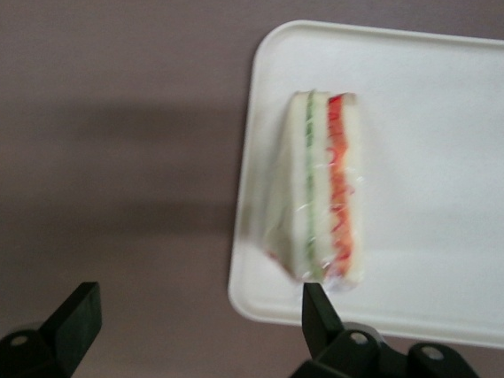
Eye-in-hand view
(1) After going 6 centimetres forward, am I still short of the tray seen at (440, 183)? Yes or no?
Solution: Yes
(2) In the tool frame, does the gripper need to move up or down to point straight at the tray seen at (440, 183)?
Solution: Up
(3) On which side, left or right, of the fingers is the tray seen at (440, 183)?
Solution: Right
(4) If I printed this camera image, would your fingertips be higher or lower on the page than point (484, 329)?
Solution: Higher
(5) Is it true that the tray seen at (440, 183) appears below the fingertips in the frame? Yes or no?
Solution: No
